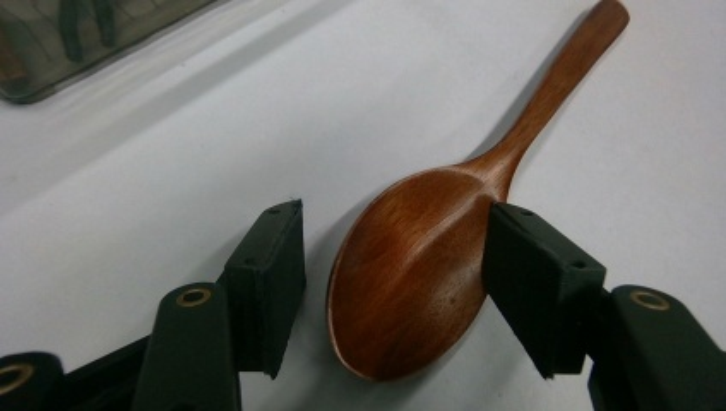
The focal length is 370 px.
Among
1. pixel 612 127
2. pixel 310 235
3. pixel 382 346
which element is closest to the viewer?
pixel 382 346

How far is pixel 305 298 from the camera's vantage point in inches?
3.82

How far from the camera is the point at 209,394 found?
0.147 ft

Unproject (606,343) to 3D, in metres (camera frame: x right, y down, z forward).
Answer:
(0.041, 0.023, 0.061)

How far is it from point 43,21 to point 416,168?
13.9 cm

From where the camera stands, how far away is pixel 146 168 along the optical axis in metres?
0.12

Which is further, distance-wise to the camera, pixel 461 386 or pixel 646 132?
pixel 646 132

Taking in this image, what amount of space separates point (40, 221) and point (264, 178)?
0.07 m

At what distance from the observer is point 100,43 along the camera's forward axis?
0.13m

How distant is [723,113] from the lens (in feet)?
0.48

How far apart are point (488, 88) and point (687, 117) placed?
0.08 metres

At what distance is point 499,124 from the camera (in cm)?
13.6

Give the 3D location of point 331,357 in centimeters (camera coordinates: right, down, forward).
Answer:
(-0.8, 4.1, 9.9)

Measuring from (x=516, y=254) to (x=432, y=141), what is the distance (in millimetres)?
61

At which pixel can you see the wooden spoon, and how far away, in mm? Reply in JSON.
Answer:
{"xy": [420, 274], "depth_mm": 92}

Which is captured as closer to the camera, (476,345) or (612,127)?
(476,345)

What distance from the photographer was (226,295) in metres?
0.06

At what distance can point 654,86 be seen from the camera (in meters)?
0.15
